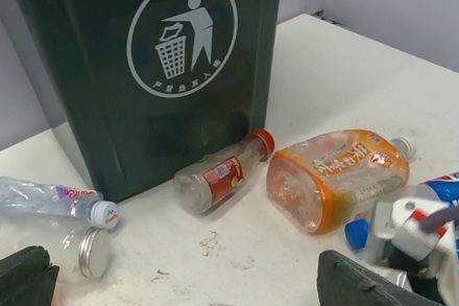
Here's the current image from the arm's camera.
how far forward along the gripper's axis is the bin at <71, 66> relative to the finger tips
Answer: Approximately 282 mm.
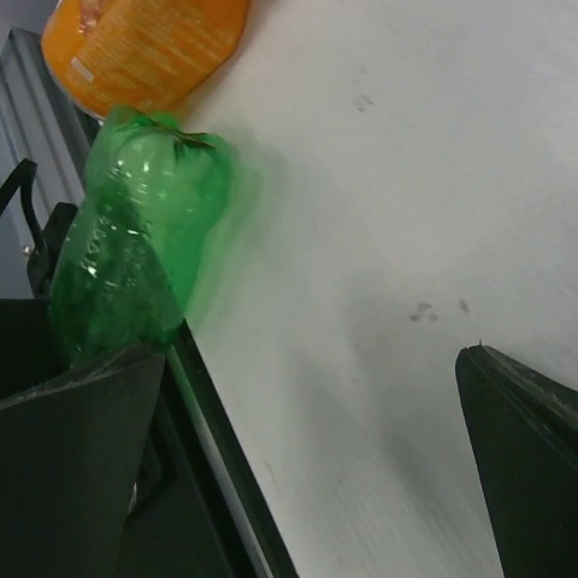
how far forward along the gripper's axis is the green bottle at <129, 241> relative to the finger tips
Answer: Approximately 79 mm.
